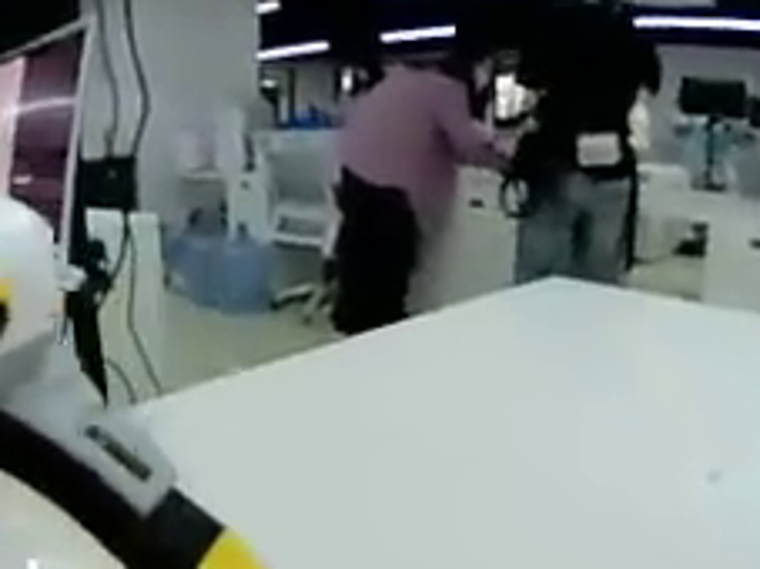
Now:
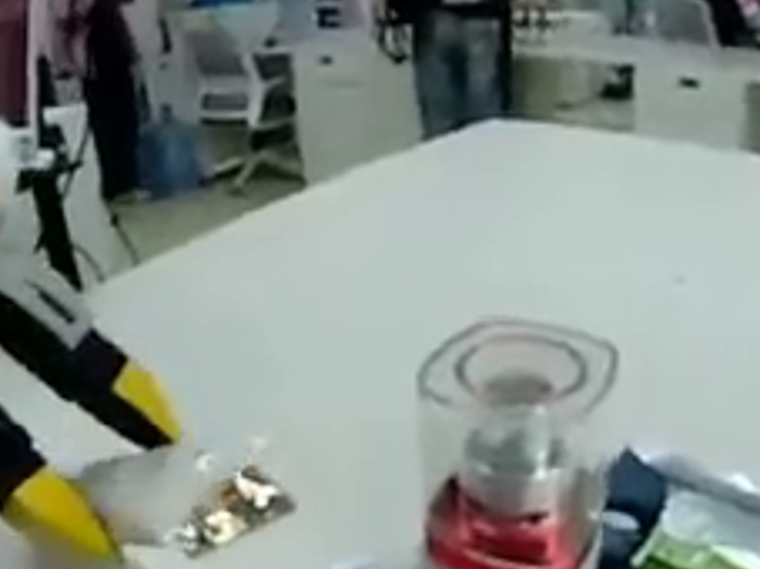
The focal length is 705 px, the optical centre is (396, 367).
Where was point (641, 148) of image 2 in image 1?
[698, 321]
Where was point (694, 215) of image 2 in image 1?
[744, 399]
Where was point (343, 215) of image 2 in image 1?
[375, 369]
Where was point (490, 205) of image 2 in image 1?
[531, 376]
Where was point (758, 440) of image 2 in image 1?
out of view
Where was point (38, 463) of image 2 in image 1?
moved
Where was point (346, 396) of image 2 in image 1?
out of view
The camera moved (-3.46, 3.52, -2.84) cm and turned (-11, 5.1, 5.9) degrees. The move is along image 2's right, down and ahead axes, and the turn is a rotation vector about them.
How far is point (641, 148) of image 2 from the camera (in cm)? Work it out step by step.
In image 1: (698, 321)
Lens distortion: too large to triangulate
Estimated depth ≈ 98.8 cm
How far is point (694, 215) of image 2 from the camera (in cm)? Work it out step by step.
In image 1: (744, 399)
Lens distortion: too large to triangulate
Estimated depth ≈ 71.3 cm
